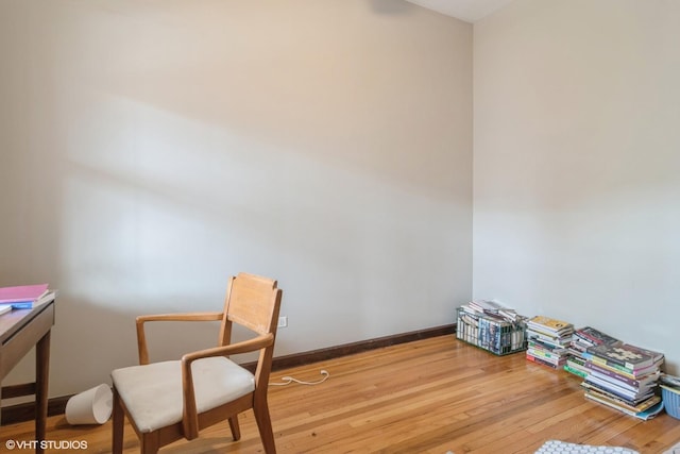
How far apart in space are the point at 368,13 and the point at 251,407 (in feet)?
9.94

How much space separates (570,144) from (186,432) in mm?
3133

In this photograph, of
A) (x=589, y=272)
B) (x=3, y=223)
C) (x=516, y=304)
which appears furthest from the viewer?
(x=516, y=304)

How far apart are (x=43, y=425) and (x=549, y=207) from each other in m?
3.53

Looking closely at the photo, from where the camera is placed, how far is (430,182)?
3.42 meters

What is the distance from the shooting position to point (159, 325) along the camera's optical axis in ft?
7.83

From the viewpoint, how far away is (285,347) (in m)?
2.78

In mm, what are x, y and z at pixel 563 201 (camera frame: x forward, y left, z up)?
(2900, -1786, 204)

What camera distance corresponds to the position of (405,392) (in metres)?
2.39

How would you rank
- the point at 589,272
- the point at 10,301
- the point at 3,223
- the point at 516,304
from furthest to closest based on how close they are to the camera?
1. the point at 516,304
2. the point at 589,272
3. the point at 3,223
4. the point at 10,301

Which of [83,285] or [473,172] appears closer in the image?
[83,285]

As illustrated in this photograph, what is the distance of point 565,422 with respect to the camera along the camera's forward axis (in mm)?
2043

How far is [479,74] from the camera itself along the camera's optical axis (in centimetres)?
356

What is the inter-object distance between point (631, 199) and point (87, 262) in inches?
140

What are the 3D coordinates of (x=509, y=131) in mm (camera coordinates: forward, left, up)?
(3301, -1540, 869)

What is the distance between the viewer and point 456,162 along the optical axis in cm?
356

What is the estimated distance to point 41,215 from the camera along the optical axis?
210 centimetres

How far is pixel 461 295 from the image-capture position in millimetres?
3611

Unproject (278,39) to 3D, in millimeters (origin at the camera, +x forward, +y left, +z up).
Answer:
(2697, 454, 1389)

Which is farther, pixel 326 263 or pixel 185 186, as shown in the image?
pixel 326 263

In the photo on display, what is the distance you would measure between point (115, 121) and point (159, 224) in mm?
686

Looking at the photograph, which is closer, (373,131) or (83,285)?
(83,285)

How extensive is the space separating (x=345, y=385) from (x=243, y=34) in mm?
2559
